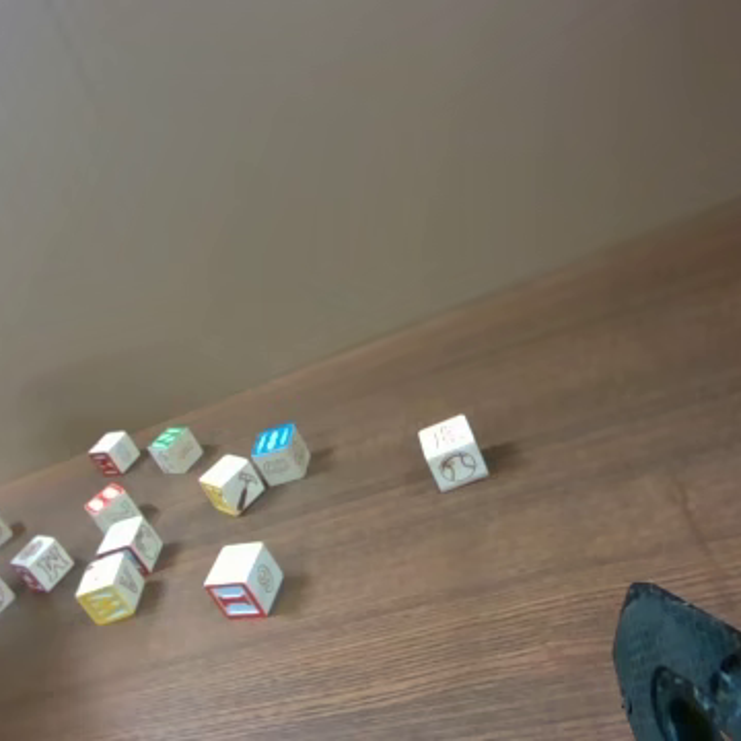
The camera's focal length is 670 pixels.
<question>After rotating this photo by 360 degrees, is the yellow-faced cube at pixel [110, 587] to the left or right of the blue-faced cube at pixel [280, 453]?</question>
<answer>left</answer>
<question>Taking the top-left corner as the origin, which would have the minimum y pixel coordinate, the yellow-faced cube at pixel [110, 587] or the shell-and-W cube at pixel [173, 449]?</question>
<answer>the shell-and-W cube</answer>
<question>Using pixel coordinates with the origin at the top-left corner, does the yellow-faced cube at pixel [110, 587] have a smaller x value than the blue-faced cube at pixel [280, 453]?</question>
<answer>yes</answer>
